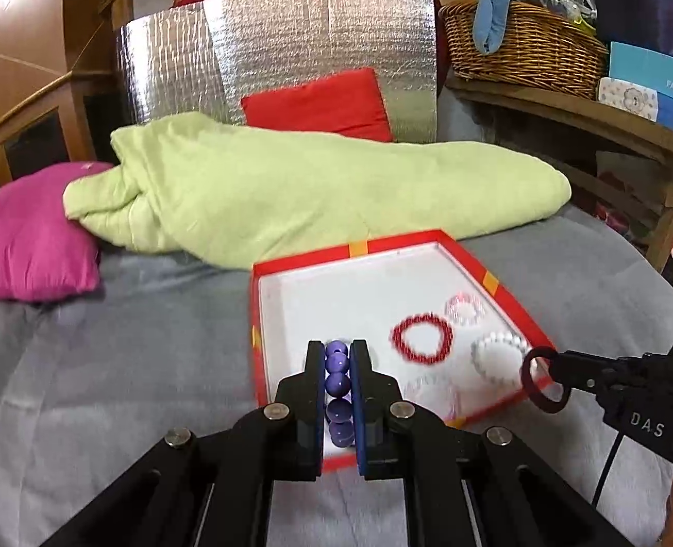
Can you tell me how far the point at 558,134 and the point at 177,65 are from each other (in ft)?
4.065

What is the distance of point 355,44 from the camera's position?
0.784m

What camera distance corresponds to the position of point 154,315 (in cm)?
38.1

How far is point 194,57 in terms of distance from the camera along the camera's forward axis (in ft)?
2.335

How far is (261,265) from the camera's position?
399mm

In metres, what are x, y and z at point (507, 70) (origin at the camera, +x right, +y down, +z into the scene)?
(0.414, -0.482, 0.561)

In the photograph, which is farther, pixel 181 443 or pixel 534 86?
pixel 534 86

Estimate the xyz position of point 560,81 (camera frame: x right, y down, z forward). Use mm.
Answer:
(540, -455, 509)

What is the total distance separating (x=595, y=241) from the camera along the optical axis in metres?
0.429

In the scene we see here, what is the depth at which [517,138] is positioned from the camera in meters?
0.986

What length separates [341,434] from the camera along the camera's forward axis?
121 millimetres

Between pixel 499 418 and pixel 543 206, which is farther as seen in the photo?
pixel 543 206

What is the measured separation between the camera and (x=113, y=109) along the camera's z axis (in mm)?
707

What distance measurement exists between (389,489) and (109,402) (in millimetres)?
294

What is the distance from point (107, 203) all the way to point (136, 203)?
5.2 centimetres

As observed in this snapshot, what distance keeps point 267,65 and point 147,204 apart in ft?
2.179

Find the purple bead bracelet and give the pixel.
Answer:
[337, 383]
